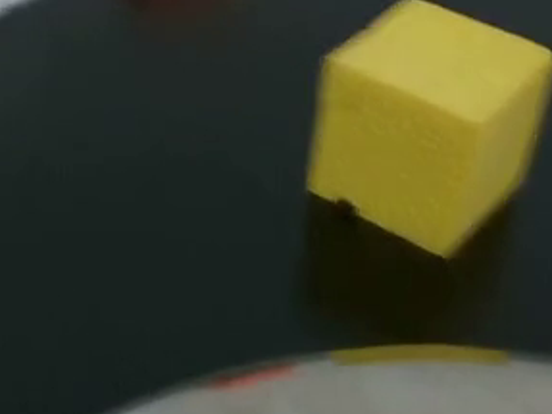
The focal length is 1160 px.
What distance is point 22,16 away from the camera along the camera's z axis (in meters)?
0.330

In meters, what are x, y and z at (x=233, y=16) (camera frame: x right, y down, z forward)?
(-0.012, -0.055, 0.344)

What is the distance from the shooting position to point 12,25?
32.5 centimetres

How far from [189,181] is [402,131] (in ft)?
0.170

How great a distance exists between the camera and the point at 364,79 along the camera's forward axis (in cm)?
25.8

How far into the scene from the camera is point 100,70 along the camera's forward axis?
312mm

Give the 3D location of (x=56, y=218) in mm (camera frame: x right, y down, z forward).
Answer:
(-49, 2, 258)

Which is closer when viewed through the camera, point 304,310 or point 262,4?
point 304,310

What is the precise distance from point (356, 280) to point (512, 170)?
0.166 feet

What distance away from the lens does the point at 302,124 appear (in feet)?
0.991

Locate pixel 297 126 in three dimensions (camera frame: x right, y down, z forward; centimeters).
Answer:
(0.5, -2.1, 30.2)

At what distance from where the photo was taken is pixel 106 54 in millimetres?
319

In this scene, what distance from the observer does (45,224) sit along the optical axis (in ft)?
0.842

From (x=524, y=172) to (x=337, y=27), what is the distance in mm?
79

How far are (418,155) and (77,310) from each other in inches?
3.18

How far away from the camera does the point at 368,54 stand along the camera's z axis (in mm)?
263

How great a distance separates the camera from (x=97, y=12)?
1.104 ft

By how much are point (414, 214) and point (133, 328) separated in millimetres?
70
